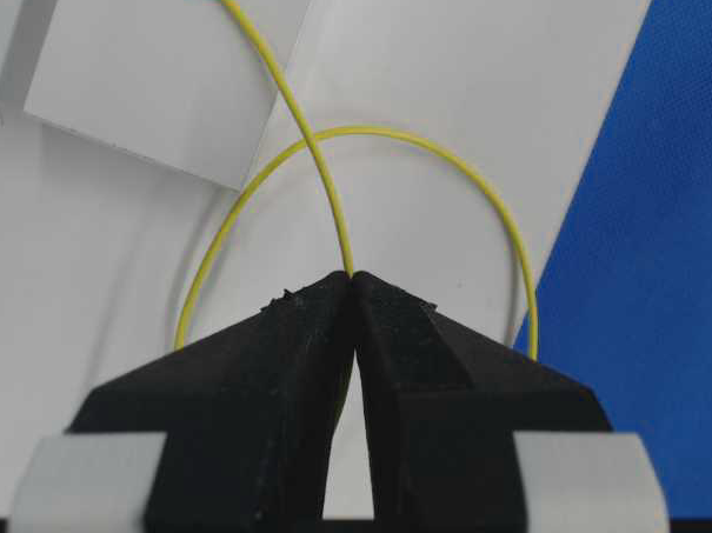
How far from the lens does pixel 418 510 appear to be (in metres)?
0.065

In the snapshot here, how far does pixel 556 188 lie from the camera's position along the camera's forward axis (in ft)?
0.746

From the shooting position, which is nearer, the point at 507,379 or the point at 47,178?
the point at 507,379

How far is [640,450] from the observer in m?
0.069

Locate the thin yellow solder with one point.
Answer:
(317,164)

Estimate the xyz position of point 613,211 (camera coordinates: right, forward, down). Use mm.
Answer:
(81, 238, -17)

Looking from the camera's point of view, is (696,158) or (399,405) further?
(696,158)

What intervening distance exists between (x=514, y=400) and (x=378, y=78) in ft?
0.487

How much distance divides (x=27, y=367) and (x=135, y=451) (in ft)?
0.484

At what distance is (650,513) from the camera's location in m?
0.064

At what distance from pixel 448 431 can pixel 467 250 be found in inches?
6.16

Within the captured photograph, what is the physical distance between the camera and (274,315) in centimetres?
11.6

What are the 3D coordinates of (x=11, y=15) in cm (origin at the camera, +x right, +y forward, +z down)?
(-8.6, 18.3, -6.2)

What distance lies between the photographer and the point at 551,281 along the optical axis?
24.6 cm

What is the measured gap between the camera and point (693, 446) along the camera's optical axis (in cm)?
25.5

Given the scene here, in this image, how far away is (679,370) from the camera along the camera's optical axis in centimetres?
25.0

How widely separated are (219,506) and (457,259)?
0.554ft

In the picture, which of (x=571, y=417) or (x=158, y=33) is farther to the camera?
(x=158, y=33)
